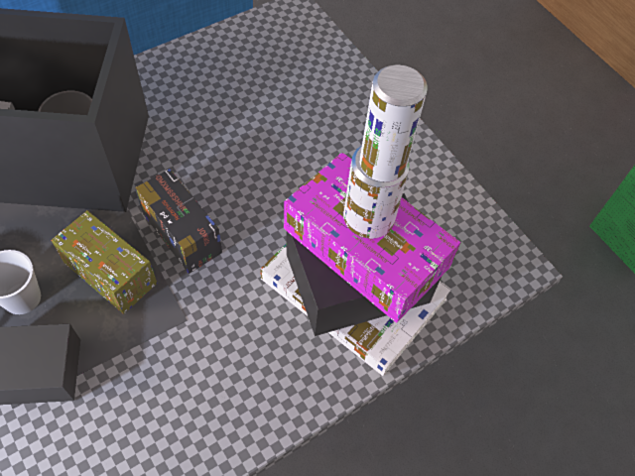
For the box @ 105,261 and the can @ 392,122, whose distance to the camera is larger? Reply in plain English. The box is further away.
Tell me: point 157,41 or point 298,239, which is nearer the camera? Reply in plain English. Point 298,239 is nearer the lens.
Find the real distance, not the image one, between the can @ 392,122 and the cup @ 14,280. (in inches) Reply in plain English. They're about 25.5 inches apart.
Depth to the cup @ 14,280, please. (in inches) Reply in plain English. Roughly 40.1 inches.
